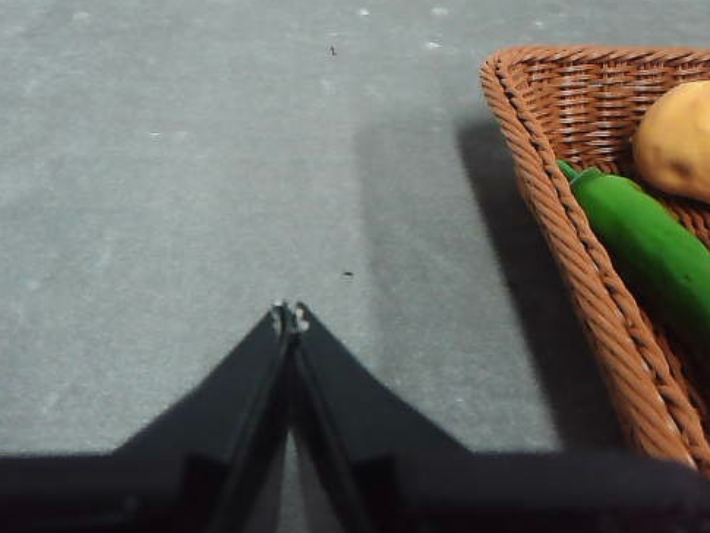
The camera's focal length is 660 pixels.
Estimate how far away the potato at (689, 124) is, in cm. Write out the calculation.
Actual size ≈ 5.4 cm
Edge pixels: (689, 82), (689, 196)
Size in pixels = 196 - 82 = 114 px
Depth = focal length × actual size / size in pixels = 660 × 5.4 / 114 = 31.3 cm
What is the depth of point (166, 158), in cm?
38.2
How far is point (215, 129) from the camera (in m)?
0.408
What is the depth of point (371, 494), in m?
0.065
